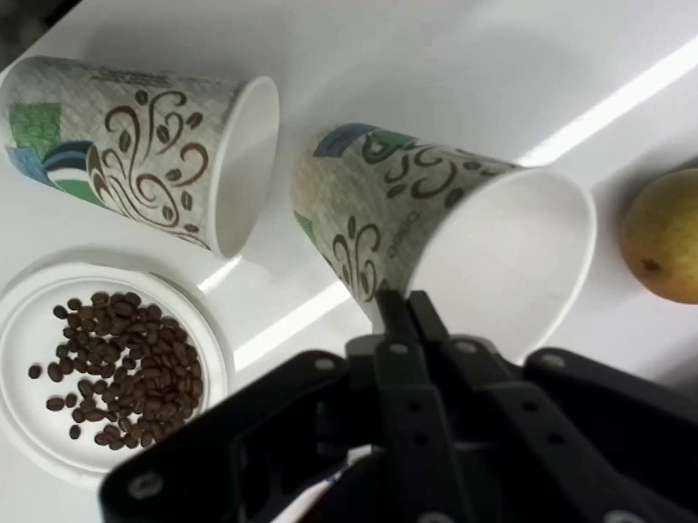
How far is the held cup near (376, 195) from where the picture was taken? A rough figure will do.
Measured from the camera, the held cup near (376, 195) is 8 inches away.
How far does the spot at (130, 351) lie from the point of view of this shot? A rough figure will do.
In this image, the depth of the spot at (130, 351) is roughly 12 inches.
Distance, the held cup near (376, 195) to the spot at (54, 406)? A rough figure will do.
The spot at (54, 406) lies at a distance from the held cup near (376, 195) of about 10 inches.
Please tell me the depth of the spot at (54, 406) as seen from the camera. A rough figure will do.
Seen from the camera, the spot at (54, 406) lies at a depth of 13 inches.
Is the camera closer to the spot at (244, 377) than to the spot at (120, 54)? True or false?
false
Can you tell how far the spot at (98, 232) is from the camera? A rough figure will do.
The distance from the camera to the spot at (98, 232) is 12 inches.
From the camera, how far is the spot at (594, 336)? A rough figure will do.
The spot at (594, 336) sits 13 inches from the camera.
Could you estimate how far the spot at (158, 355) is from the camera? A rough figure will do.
The spot at (158, 355) sits 12 inches from the camera.
